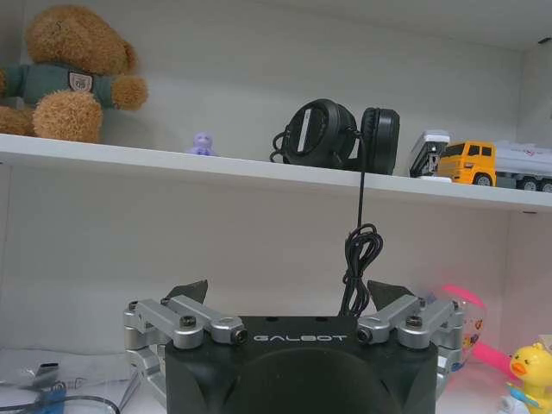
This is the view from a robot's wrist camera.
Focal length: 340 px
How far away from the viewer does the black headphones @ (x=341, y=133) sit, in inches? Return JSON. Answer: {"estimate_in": 16.5}
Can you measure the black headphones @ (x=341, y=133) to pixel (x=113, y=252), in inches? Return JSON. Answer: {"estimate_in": 16.8}
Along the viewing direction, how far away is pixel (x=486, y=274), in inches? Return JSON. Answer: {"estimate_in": 27.8}
